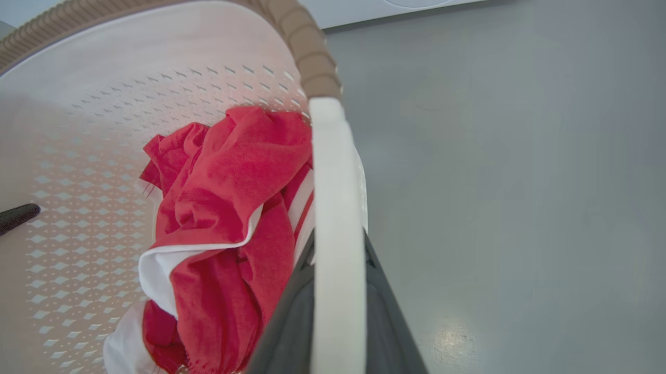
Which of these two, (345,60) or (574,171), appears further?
(345,60)

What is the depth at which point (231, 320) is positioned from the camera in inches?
6.41

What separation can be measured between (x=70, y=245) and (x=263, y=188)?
0.21m

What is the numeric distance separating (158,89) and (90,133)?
87 millimetres

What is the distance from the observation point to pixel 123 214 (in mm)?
257

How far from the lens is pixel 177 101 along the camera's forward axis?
7.97 inches

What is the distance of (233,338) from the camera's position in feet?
0.53

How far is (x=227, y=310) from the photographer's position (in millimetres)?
164

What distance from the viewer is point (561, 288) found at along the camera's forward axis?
0.638 ft

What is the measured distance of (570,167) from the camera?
0.20m

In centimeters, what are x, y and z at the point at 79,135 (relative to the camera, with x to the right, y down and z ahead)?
(-21.7, -6.1, 21.2)

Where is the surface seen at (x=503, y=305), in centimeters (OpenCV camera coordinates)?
(13.9, 8.1, 20.6)

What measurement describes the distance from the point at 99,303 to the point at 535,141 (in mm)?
416

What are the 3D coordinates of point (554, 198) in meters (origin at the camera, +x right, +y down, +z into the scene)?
(0.175, -0.006, 0.198)

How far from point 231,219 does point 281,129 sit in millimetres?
74

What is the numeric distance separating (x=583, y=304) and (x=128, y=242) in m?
0.41

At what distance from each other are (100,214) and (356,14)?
1.094 ft

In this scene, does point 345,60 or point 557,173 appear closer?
point 557,173

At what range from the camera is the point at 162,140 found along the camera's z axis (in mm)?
237

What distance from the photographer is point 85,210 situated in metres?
0.23
